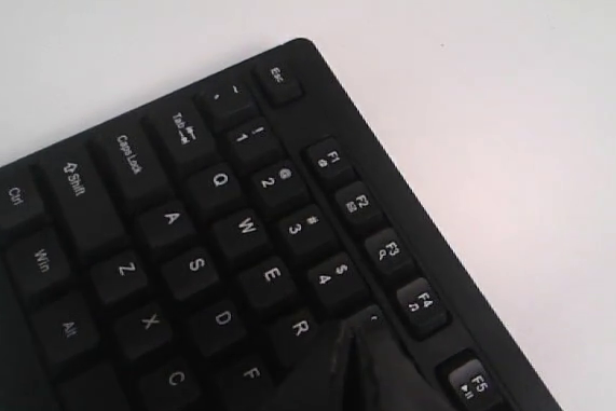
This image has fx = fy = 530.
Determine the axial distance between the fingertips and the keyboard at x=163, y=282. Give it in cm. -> It's 4.8 cm.
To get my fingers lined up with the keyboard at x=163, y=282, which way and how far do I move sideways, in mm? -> For the keyboard at x=163, y=282: 57 mm left.
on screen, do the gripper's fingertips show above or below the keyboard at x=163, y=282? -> In the camera image, the gripper's fingertips are below the keyboard at x=163, y=282.
